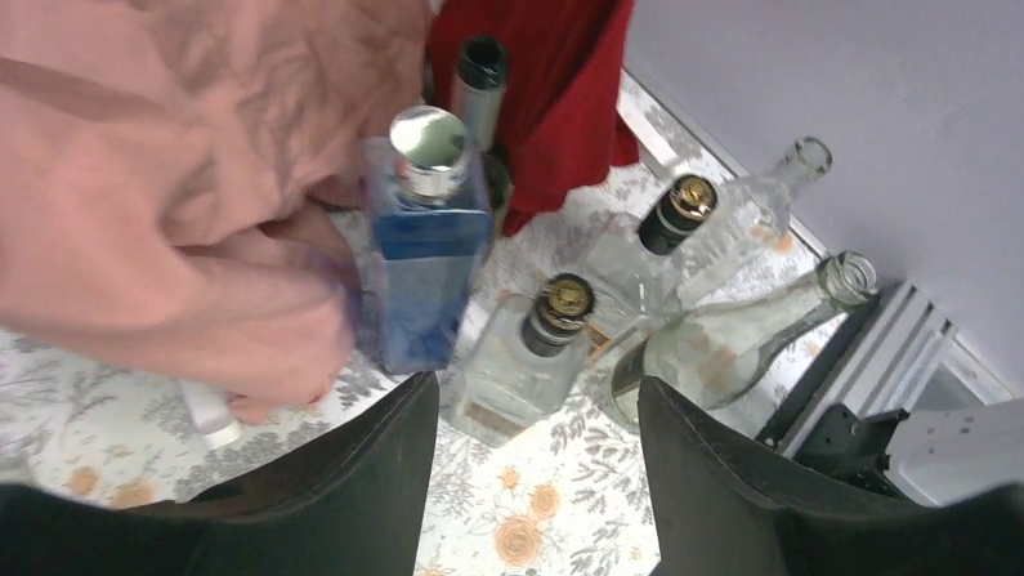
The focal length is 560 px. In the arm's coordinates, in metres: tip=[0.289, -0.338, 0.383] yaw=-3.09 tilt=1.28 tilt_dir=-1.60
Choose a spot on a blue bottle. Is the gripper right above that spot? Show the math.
Blue bottle: pixel (430, 218)
Where the gripper would land: (439, 495)
Error right in the image: about -0.033 m
Error up in the image: about 0.105 m
Image right, in the arm's axes = (cos(yaw), sin(yaw)) = (cos(-3.09), sin(-3.09)) = (-0.999, -0.052)
Image up, in the arm's axes = (-sin(yaw), cos(yaw)) = (0.052, -0.999)
Move = error right * image right + error up * image up = -0.033 * (-0.999, -0.052) + 0.105 * (0.052, -0.999) = (0.038, -0.103) m
Goal = tip + move = (0.289, -0.338) + (0.038, -0.103) = (0.327, -0.441) m
Distance to move = sqrt(0.038^2 + (-0.103)^2) = 0.110 m
Lined up (within 0.02 m)? 0.110 >= 0.02, so no
